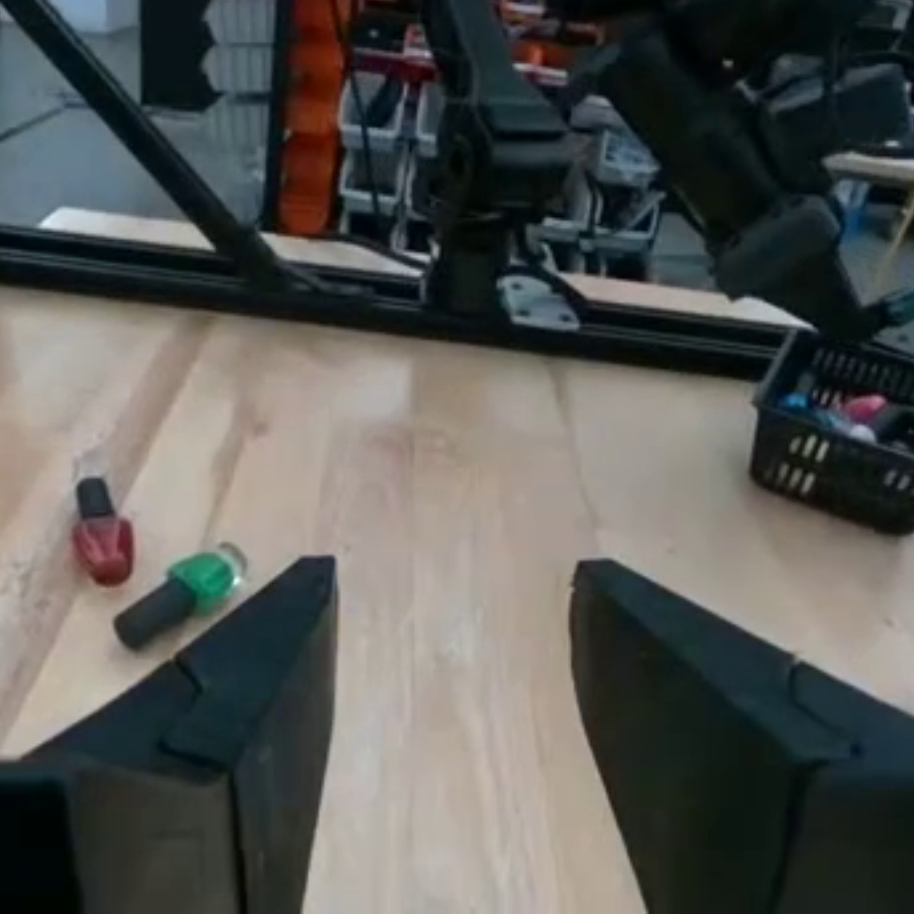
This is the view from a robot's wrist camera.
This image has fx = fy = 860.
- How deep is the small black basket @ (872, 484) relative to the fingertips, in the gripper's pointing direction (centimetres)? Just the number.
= 32.0
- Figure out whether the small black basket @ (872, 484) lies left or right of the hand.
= right
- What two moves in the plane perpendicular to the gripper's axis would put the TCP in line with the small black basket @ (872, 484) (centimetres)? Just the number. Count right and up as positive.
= 25.5, -12.5
